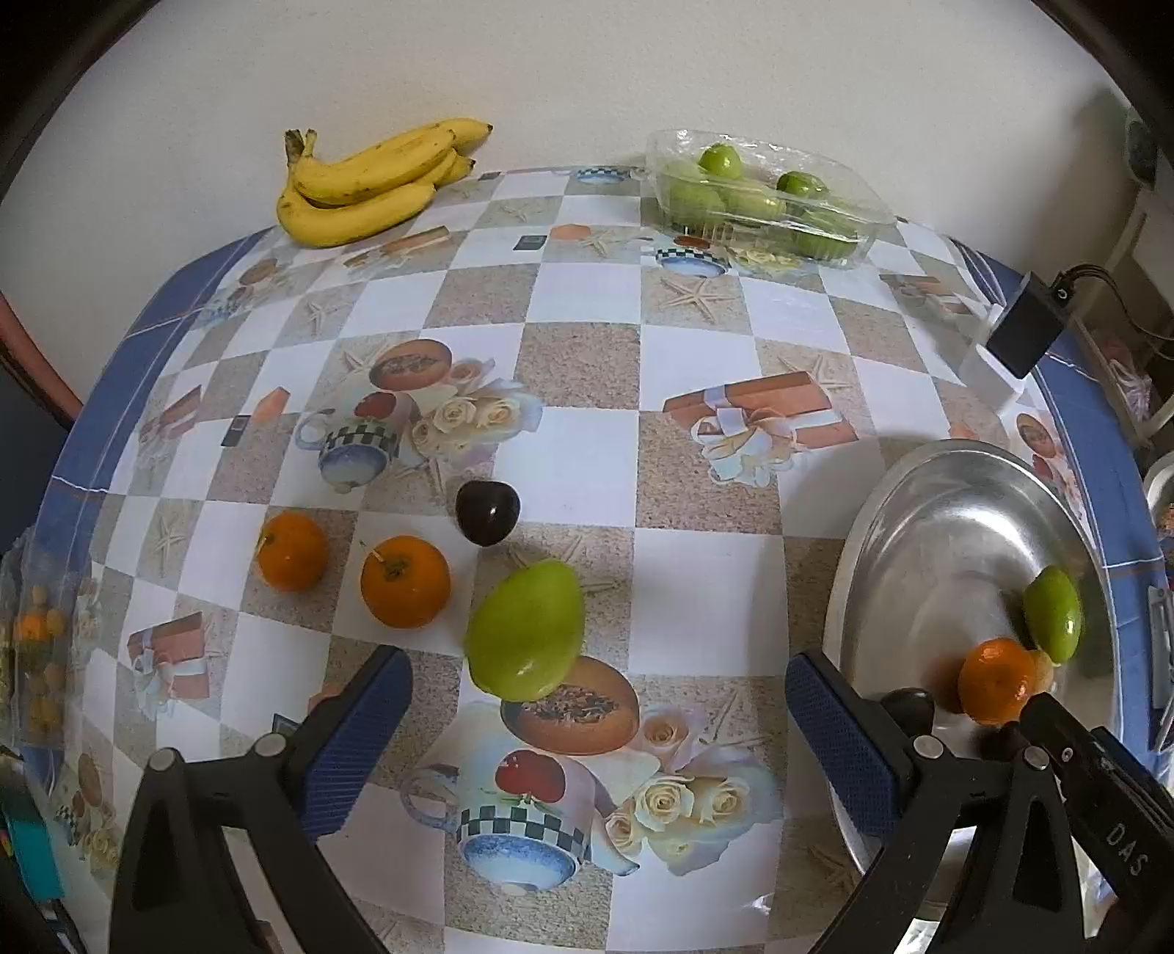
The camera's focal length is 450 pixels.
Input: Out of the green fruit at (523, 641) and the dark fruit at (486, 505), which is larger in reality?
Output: The green fruit.
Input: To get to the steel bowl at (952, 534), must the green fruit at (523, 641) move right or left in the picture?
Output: Right.
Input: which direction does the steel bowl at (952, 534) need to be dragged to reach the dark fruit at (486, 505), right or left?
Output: Left.
